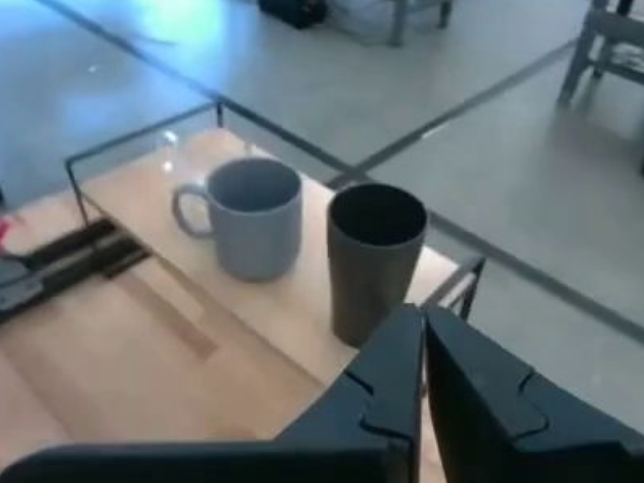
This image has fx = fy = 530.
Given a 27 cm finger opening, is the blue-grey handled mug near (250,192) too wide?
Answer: No
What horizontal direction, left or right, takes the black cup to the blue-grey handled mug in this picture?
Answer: Left
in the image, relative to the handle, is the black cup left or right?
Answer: Right
